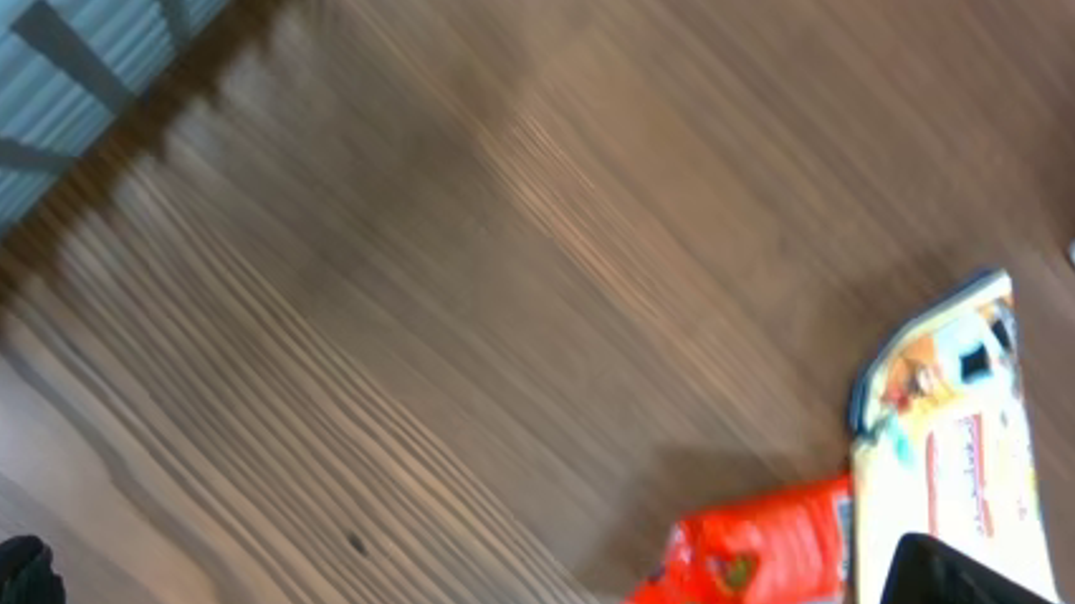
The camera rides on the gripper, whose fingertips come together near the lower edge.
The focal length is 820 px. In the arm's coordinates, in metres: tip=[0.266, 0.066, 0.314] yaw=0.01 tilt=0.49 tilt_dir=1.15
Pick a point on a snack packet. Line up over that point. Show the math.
Snack packet: pixel (942, 456)
Going straight down, the gripper lands at: (332, 347)
Gap right in the picture ≈ 0.332 m
Gap up in the picture ≈ -0.061 m
Picture right, in the arm's axes = (cos(yaw), sin(yaw)) = (cos(0.01), sin(0.01)) = (1.000, 0.010)
Picture up, in the arm's axes = (-sin(yaw), cos(yaw)) = (-0.010, 1.000)
Move = gap right · picture right + gap up · picture up = 0.332 · (1.000, 0.010) + (-0.061) · (-0.010, 1.000) = (0.333, -0.058) m
Target = tip + move = (0.266, 0.066) + (0.333, -0.058) = (0.599, 0.008) m
Distance to move = √(0.333² + (-0.058)²) = 0.338 m
Lined up to begin with (within 0.02 m)? 0.338 ≥ 0.02, so no
